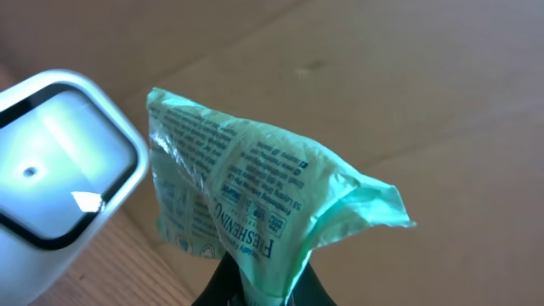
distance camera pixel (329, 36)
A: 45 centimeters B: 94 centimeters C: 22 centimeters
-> C
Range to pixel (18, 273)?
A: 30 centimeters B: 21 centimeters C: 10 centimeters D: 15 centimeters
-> D
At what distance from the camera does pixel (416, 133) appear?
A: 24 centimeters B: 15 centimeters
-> A
